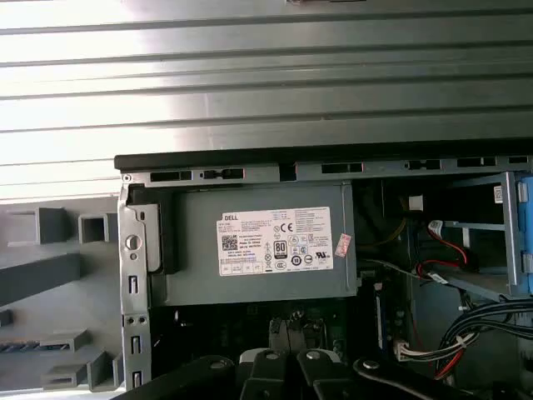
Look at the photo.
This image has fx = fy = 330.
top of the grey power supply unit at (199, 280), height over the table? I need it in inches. 6.1
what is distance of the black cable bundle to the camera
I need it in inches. 12.2
